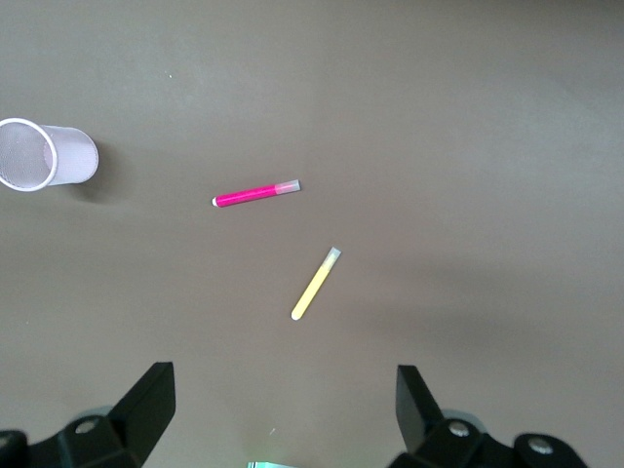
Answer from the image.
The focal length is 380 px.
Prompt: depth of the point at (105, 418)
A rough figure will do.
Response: about 11 centimetres

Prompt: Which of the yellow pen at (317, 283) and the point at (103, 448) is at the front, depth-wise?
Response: the point at (103, 448)

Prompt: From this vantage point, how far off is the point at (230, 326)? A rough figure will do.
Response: about 62 centimetres

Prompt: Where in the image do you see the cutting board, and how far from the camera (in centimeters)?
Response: no cutting board visible

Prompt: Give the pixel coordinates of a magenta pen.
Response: (255, 195)

